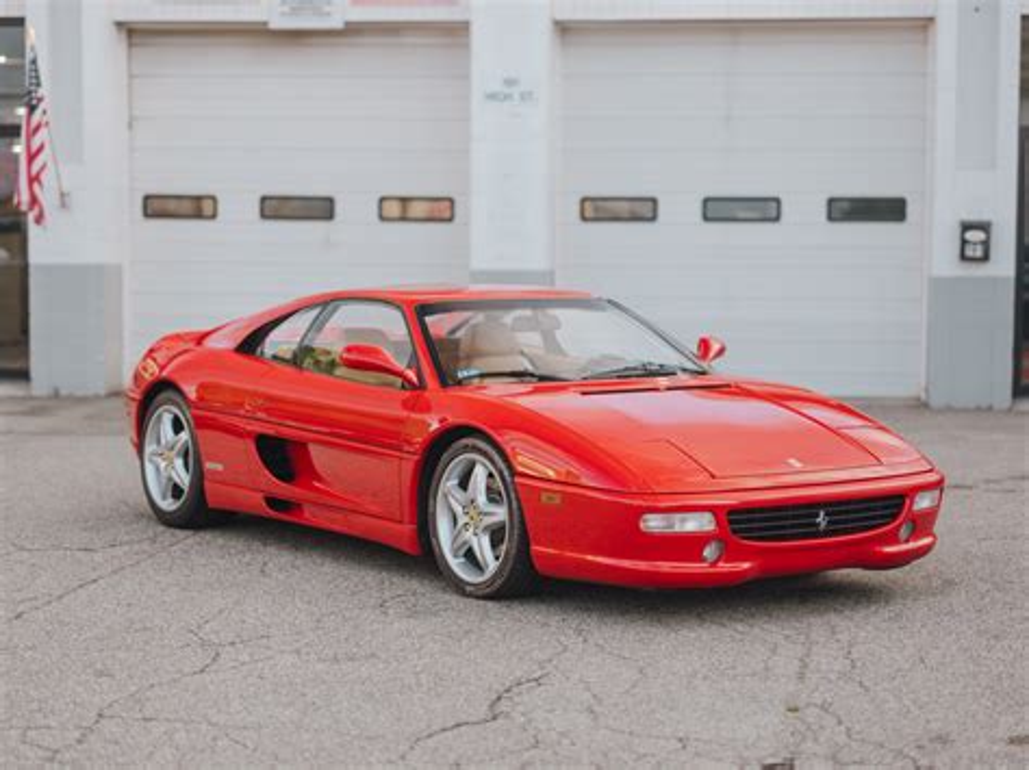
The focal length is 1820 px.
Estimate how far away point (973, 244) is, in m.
14.523
